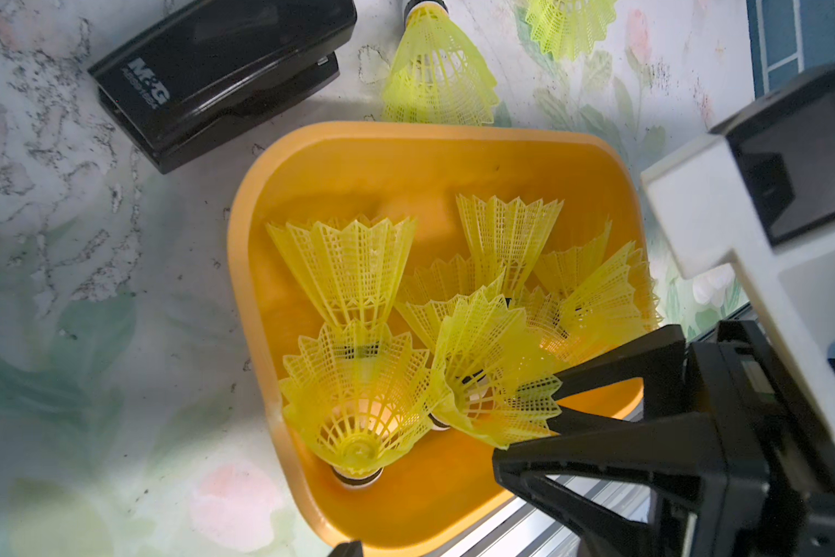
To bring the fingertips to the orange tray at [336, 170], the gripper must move 56 mm left, 76 mm up and 105 mm forward.
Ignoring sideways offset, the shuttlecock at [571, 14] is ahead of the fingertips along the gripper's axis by 313 mm.
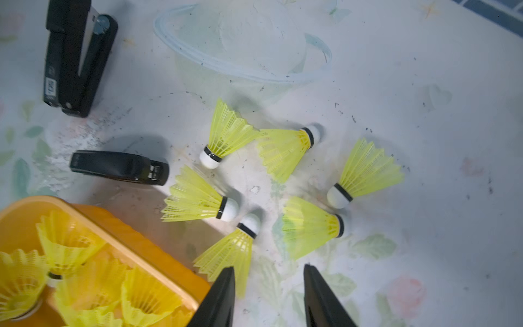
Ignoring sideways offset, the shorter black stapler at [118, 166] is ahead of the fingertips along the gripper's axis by 126 mm.
